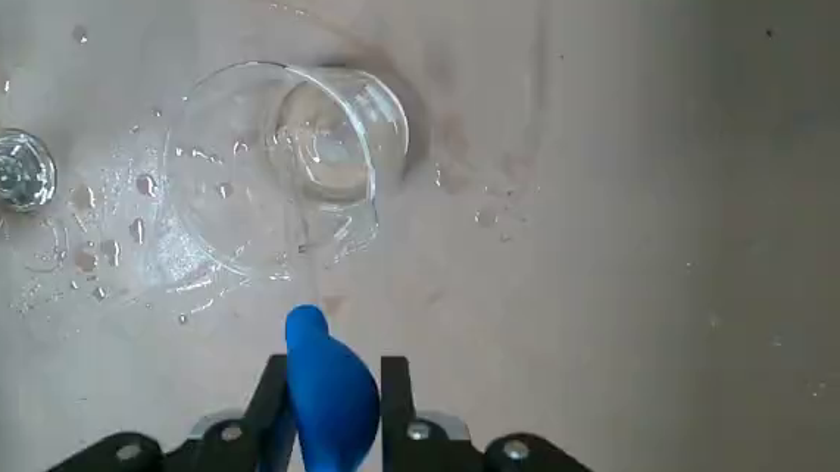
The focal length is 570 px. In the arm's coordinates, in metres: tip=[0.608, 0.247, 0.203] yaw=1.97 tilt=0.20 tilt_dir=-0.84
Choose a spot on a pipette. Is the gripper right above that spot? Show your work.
Pipette: at (331, 399)
Where the gripper would land: (339, 382)
Error right in the picture ≈ 0.003 m
Error up in the picture ≈ 0.006 m, after correcting for the viewing angle (in raw pixels, the point is below the landing spot)
Picture right, in the arm's axes = (cos(yaw), sin(yaw)) = (cos(1.97), sin(1.97)) = (-0.389, 0.921)
Picture up, in the arm's axes = (-sin(yaw), cos(yaw)) = (-0.921, -0.389)
Move = error right × picture right + error up × picture up = 0.003 × (-0.389, 0.921) + 0.006 × (-0.921, -0.389) = (-0.007, 0.000) m
New position = tip + move = (0.608, 0.247) + (-0.007, 0.000) = (0.601, 0.247) m
Distance to move = √((-0.007)² + 0.000²) = 0.007 m
Lined up (within 0.02 m)? 0.007 < 0.02, so yes
